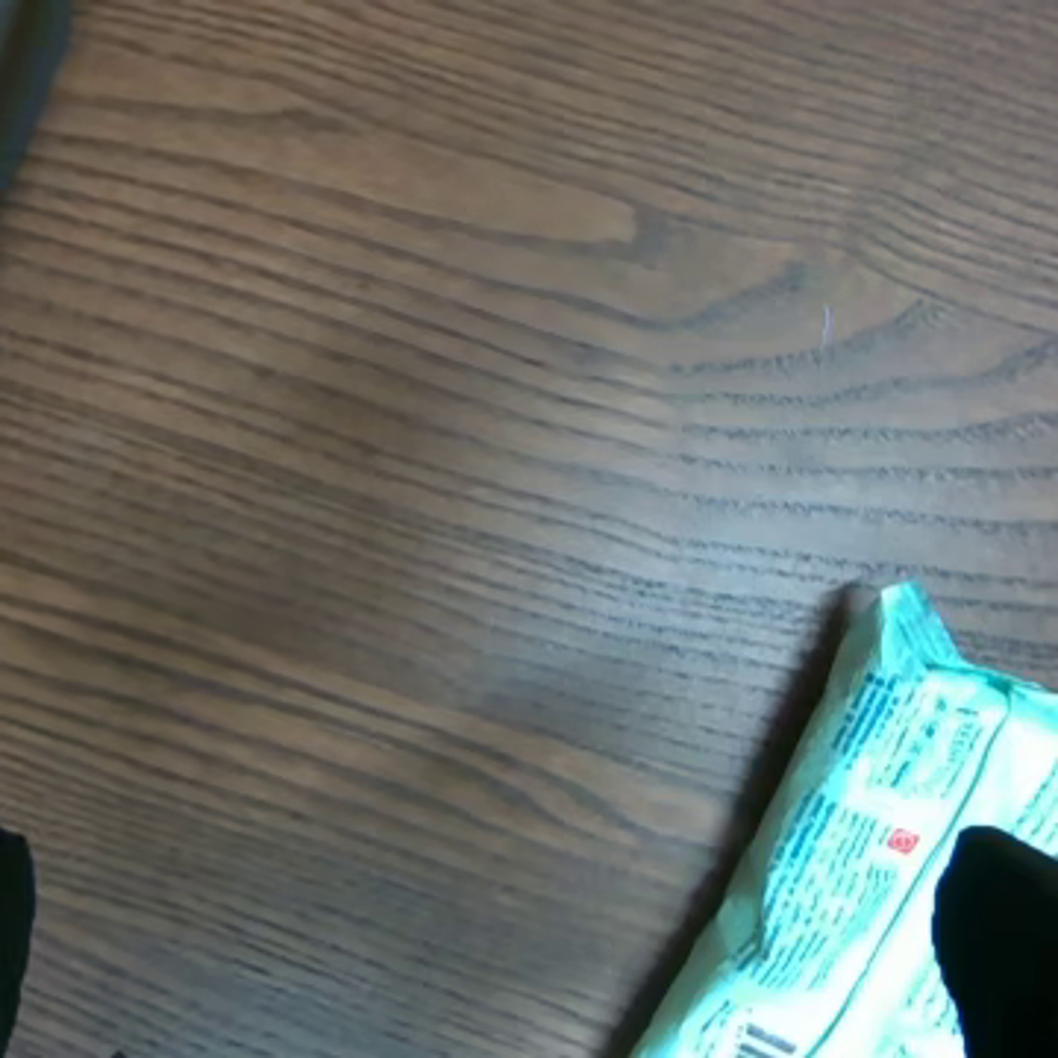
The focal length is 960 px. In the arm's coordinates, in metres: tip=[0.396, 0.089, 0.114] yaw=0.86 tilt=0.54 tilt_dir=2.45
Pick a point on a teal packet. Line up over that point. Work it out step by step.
Teal packet: pixel (944, 747)
Going straight down, the gripper lands at: (475, 728)
Gap right in the image ~ 0.091 m
Gap up in the image ~ 0.000 m
Image right, in the arm's axes = (cos(yaw), sin(yaw)) = (cos(0.86), sin(0.86)) = (0.652, 0.758)
Image up, in the arm's axes = (-sin(yaw), cos(yaw)) = (-0.758, 0.652)
Move = gap right * image right + gap up * image up = 0.091 * (0.652, 0.758) + 0.000 * (-0.758, 0.652) = (0.059, 0.069) m
New position = tip + move = (0.396, 0.089) + (0.059, 0.069) = (0.455, 0.158) m
Length of the move = sqrt(0.059**2 + 0.069**2) = 0.091 m
Lined up to begin with (within 0.02 m)? 0.091 >= 0.02, so no
